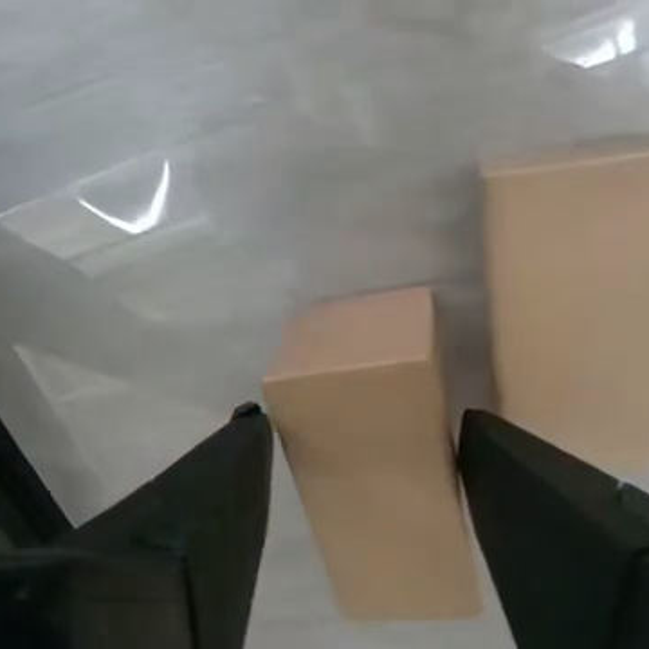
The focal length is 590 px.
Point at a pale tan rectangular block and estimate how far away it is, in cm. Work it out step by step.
Location: (352, 386)
Edges: (295, 475), (452, 450)
Size in the image = sqrt((452 - 295)**2 + (475 - 450)**2) = 159 px
Real size ~ 2.9 cm
Depth = focal length * real size / size in the image = 590 * 2.9 / 159 = 10.8 cm
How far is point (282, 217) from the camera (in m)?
0.122
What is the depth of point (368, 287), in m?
0.126
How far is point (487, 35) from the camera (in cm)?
10.0
